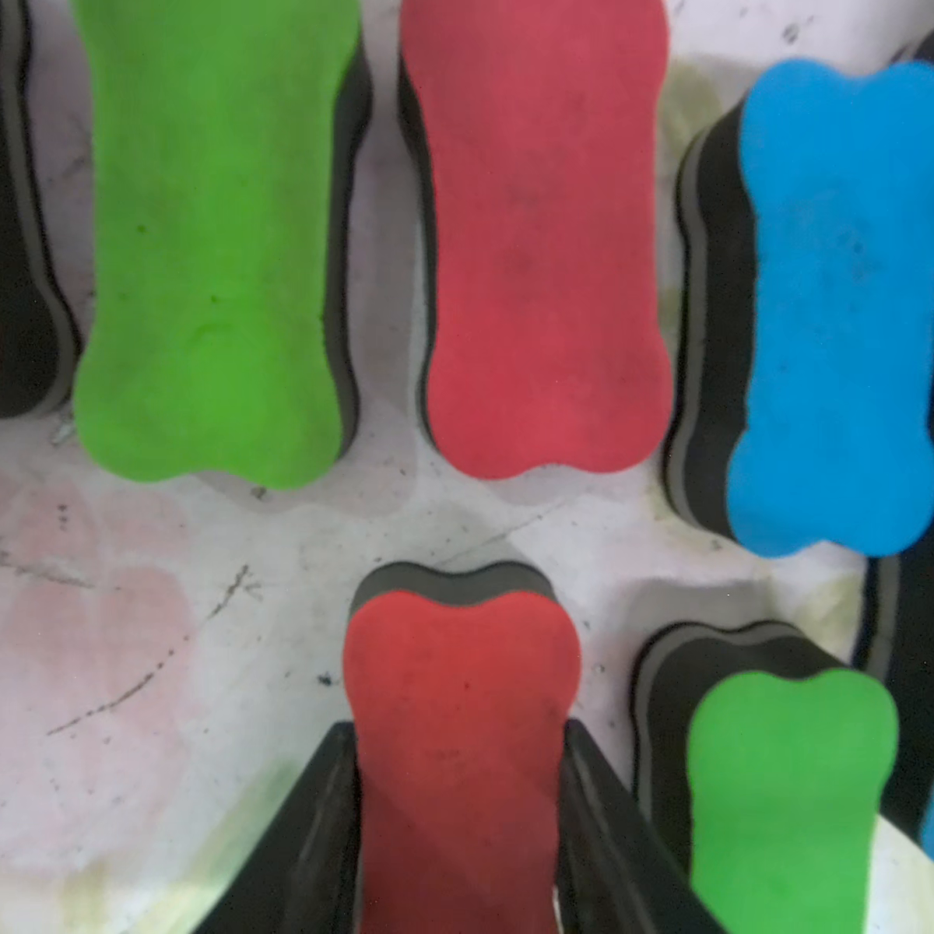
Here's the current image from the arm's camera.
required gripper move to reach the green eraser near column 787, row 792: 58 mm right, 3 mm down, 6 mm back
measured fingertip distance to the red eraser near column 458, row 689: 21 mm
